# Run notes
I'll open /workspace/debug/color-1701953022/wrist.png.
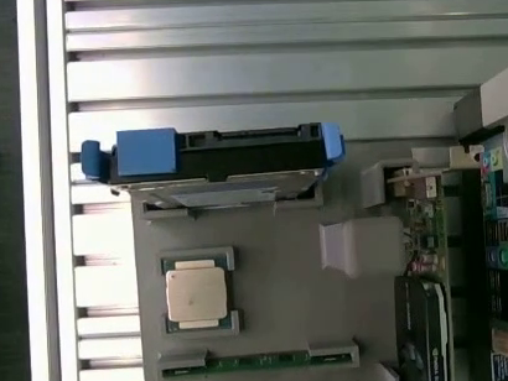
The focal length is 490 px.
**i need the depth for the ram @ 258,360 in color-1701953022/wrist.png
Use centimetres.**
approximately 35.6 centimeters

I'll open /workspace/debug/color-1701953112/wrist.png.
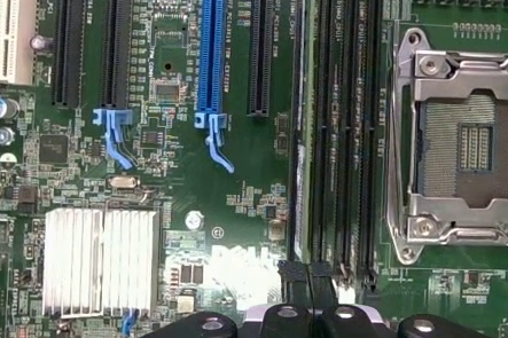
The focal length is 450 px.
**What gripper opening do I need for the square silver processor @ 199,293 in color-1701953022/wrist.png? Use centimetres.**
approximately 4.4 centimeters

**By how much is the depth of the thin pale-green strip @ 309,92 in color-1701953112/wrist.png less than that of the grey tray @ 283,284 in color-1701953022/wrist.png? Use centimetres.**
18.2 centimeters

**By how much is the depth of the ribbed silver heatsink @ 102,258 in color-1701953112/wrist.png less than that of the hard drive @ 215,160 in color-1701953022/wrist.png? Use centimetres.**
3.9 centimeters

